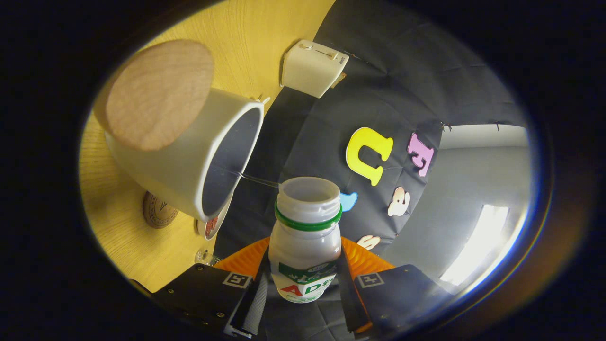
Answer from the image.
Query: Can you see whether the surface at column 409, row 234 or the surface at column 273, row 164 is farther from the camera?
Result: The surface at column 409, row 234
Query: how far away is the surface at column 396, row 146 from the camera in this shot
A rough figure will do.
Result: 1.00 meters
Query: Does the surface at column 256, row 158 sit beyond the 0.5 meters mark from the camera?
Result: Yes
